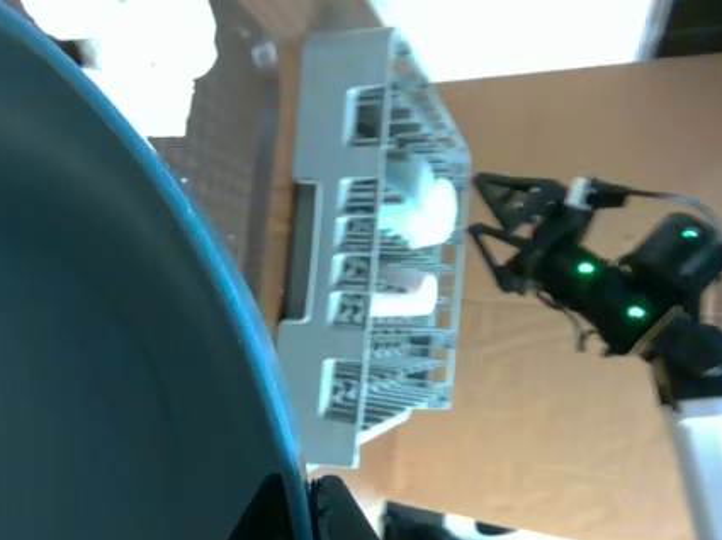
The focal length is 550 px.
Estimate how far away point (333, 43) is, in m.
0.58
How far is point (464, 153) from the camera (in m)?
0.91
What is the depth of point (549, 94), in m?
1.00
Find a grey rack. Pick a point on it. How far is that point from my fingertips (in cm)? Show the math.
Where the fingertips would meet: at (291, 502), depth ≈ 9.5 cm
Grey rack: at (369, 90), depth ≈ 57.1 cm
Ahead = object depth - fingertip depth = 57.1 - 9.5 = 47.6 cm
Right of the fingertips ≈ 7.6 cm
Down from the fingertips ≈ -25.9 cm
Straight-line distance = sqrt(ahead^2 + right^2 + down^2) = sqrt(47.6^2 + 7.6^2 + (-25.9)^2) = 54.7 cm
